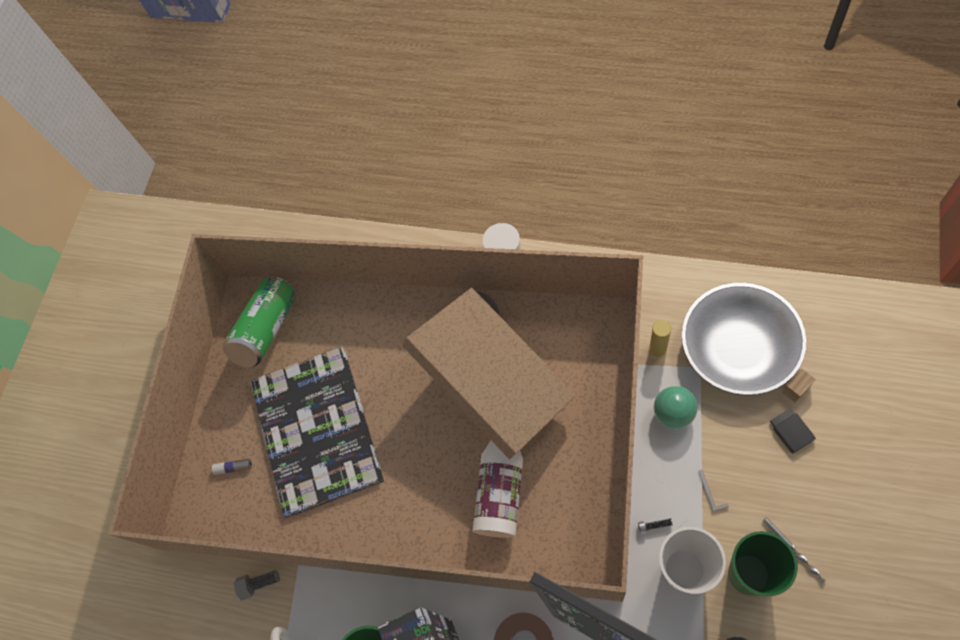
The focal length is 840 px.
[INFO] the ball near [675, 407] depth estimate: 103 cm
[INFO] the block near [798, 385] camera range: 104 cm
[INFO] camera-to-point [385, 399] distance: 113 cm
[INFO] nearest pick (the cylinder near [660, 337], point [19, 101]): the cylinder near [660, 337]
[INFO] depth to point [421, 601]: 103 cm
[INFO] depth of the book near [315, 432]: 111 cm
